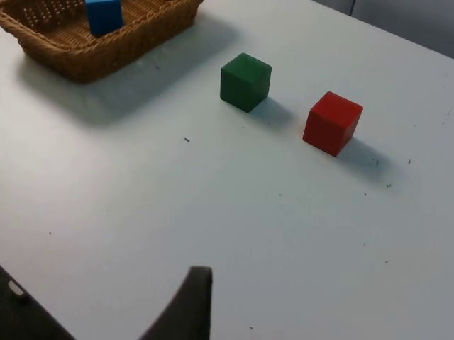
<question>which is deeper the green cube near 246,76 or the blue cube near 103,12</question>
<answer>blue cube</answer>
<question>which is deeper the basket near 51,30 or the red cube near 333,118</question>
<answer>basket</answer>
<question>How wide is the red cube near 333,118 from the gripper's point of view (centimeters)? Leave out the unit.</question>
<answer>6.2</answer>
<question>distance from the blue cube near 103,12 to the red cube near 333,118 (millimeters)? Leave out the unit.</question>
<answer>379</answer>
